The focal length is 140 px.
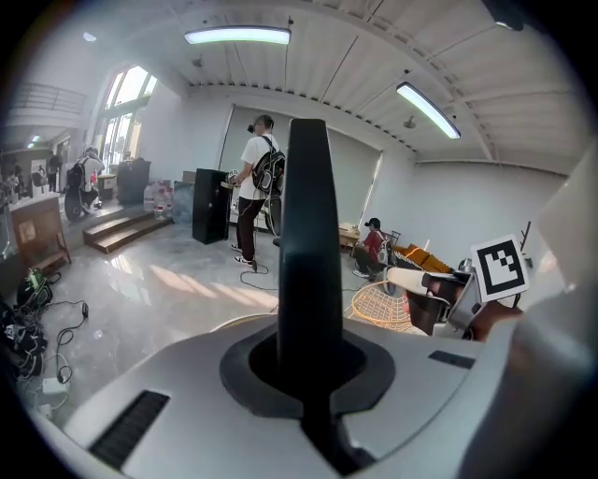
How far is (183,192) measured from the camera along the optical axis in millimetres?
2033

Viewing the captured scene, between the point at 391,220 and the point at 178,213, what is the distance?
4.82 meters

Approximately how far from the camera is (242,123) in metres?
2.38

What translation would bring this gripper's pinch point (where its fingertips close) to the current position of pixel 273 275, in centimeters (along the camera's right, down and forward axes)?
(-36.1, 36.8, 155.5)

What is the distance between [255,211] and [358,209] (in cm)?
274.1

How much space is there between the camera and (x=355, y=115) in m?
2.30

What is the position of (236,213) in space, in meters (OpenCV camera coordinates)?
(-1.391, -0.575, 2.812)

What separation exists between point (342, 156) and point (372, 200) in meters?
1.27

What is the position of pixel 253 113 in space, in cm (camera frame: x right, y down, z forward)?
(-104.4, -272.9, 233.0)

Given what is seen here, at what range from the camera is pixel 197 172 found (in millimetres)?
1610

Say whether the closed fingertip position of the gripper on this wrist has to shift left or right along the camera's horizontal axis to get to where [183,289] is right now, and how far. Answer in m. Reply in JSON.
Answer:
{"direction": "left", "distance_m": 1.093}

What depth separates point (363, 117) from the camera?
7.485ft

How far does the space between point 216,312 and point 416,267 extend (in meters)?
3.16

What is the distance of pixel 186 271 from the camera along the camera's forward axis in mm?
1244

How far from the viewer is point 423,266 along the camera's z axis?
2.26 m

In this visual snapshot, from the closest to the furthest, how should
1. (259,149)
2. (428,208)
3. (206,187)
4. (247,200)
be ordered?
(259,149) < (247,200) < (206,187) < (428,208)

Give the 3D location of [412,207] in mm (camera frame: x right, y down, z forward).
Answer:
(2739, -838, 2948)

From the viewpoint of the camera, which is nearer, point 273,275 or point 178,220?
point 273,275

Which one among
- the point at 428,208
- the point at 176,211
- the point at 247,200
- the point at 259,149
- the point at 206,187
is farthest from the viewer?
the point at 428,208

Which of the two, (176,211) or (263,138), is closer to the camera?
(263,138)

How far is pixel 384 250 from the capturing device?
1955mm

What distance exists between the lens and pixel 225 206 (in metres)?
2.03

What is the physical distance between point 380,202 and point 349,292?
2.55 m

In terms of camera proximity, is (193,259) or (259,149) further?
(193,259)

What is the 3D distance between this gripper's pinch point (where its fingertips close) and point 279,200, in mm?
1446

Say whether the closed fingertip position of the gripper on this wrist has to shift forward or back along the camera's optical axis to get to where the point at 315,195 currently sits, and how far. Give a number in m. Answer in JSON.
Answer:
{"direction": "back", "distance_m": 0.055}

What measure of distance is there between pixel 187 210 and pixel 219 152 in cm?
137.4
